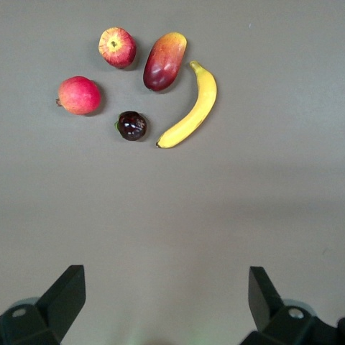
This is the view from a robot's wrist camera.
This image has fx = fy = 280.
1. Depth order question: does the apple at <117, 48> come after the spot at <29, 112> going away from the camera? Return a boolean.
False
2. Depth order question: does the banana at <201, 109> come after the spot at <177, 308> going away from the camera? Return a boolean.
False
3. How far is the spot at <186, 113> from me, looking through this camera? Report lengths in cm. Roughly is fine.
60 centimetres.
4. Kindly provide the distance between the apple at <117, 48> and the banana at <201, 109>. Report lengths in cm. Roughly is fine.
20 centimetres.
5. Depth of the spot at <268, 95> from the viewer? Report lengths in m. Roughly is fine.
0.59 metres.
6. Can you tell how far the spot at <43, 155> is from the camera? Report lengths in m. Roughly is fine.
0.64 metres.
